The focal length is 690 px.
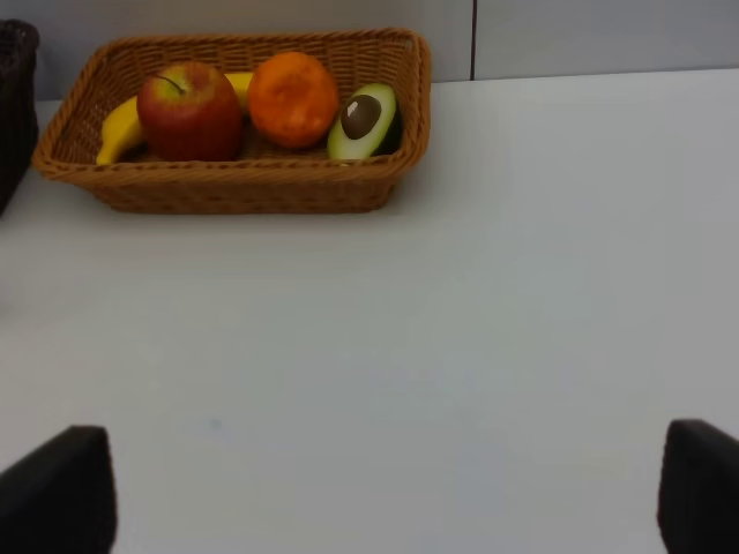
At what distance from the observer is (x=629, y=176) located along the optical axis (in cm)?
55.4

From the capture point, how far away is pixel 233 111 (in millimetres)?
558

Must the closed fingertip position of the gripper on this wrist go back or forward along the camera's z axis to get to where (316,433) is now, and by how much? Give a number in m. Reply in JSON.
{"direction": "forward", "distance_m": 0.303}

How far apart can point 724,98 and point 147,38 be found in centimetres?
50.8

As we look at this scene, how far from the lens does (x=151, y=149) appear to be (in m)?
0.590

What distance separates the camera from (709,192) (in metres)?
0.535

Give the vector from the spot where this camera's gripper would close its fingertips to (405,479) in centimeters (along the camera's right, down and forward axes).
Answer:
(1.7, 8.2, 27.8)

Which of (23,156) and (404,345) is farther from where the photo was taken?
(23,156)

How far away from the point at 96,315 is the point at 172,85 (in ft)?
0.592

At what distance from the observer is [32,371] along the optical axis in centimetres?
47.1

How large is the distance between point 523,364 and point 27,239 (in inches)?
15.62

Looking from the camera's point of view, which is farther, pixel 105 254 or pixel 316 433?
pixel 105 254

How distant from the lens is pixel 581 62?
0.641 m

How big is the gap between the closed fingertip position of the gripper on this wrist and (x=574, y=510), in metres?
0.295

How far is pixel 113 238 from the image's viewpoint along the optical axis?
0.552 meters

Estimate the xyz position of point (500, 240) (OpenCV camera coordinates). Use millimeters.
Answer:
(99, -30, 519)

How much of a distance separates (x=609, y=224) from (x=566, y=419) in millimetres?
174

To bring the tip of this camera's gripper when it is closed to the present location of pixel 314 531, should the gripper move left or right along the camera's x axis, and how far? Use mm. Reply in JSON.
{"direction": "left", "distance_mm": 34}

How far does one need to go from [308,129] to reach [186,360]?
211 mm

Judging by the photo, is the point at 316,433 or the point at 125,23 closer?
the point at 316,433

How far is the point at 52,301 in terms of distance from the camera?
51.1 centimetres

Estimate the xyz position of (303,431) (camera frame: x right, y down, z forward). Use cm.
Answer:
(-3.9, 9.1, 42.4)

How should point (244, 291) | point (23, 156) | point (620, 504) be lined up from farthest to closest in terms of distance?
1. point (23, 156)
2. point (244, 291)
3. point (620, 504)

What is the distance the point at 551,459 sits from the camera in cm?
39.9

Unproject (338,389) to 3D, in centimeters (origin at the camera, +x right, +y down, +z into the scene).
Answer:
(-1.8, 6.9, 44.2)

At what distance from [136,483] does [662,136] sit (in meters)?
0.481

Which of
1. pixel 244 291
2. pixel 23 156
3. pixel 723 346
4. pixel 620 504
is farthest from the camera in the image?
pixel 23 156
